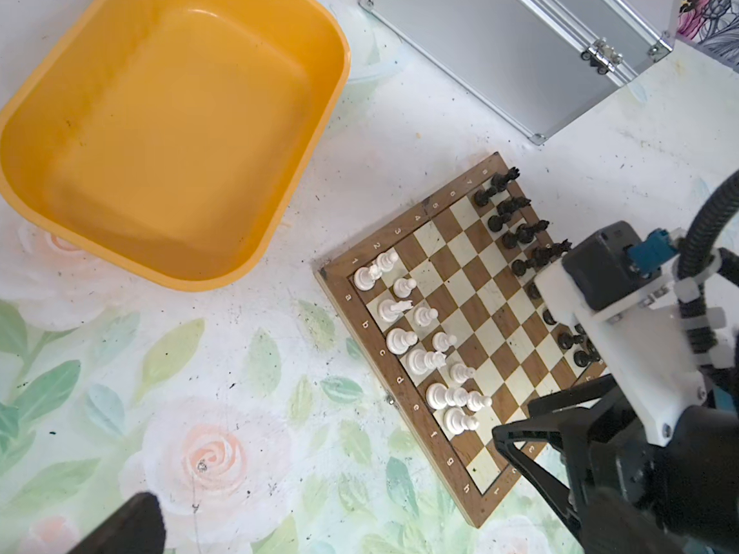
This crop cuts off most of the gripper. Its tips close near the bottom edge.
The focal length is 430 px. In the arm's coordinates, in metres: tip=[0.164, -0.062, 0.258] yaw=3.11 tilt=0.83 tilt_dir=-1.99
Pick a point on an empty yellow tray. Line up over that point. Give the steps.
Empty yellow tray: at (168, 106)
Going straight down, the gripper lands at: (242, 441)
Offset right in the picture ~ -0.077 m
Offset up in the picture ~ 0.238 m
Picture right, in the arm's axes = (cos(yaw), sin(yaw)) = (cos(3.11), sin(3.11)) = (-1.000, 0.032)
Picture up, in the arm's axes = (-sin(yaw), cos(yaw)) = (-0.032, -1.000)
Move = offset right * picture right + offset up * picture up = -0.077 * (-1.000, 0.032) + 0.238 * (-0.032, -1.000) = (0.069, -0.240) m
New position = tip + move = (0.164, -0.062) + (0.069, -0.240) = (0.233, -0.302) m
Distance to move = sqrt(0.069**2 + (-0.240)**2) = 0.250 m
Lined up before moving (within 0.02 m)? 0.250 >= 0.02, so no
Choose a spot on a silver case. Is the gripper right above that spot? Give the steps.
Silver case: at (523, 11)
Going straight down, the gripper lands at: (242, 441)
Offset right in the picture ~ 0.204 m
Offset up in the picture ~ 0.340 m
Picture right, in the arm's axes = (cos(yaw), sin(yaw)) = (cos(3.11), sin(3.11)) = (-1.000, 0.032)
Picture up, in the arm's axes = (-sin(yaw), cos(yaw)) = (-0.032, -1.000)
Move = offset right * picture right + offset up * picture up = 0.204 * (-1.000, 0.032) + 0.340 * (-0.032, -1.000) = (-0.215, -0.333) m
New position = tip + move = (0.164, -0.062) + (-0.215, -0.333) = (-0.051, -0.395) m
Distance to move = sqrt((-0.215)**2 + (-0.333)**2) = 0.396 m
Lined up (within 0.02 m)? 0.396 >= 0.02, so no
